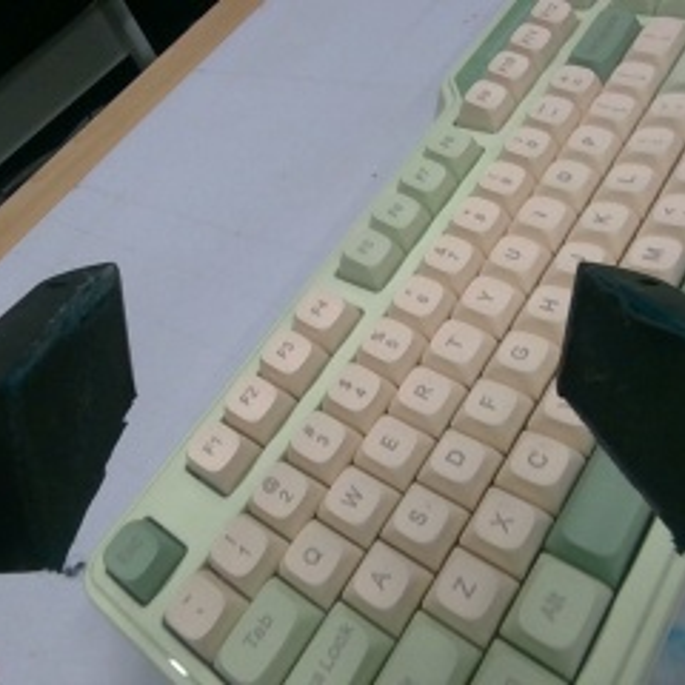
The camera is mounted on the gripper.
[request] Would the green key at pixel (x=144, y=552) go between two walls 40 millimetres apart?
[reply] yep
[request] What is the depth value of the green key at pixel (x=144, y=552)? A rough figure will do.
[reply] roughly 18 centimetres
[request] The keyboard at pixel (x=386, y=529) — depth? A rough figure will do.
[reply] roughly 16 centimetres
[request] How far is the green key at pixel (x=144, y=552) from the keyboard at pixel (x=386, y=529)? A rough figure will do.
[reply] roughly 7 centimetres
